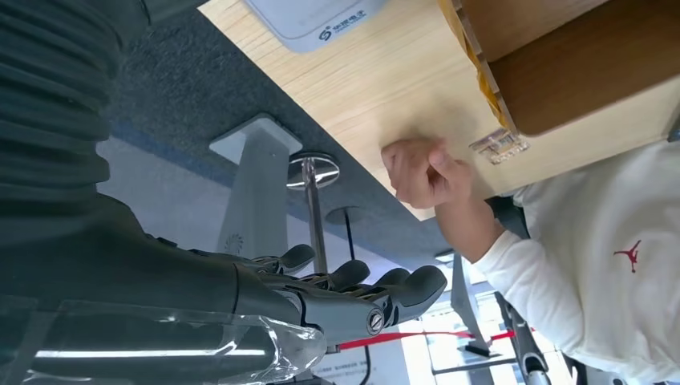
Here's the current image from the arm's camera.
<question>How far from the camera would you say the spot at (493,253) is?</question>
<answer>Approximately 0.625 m.</answer>
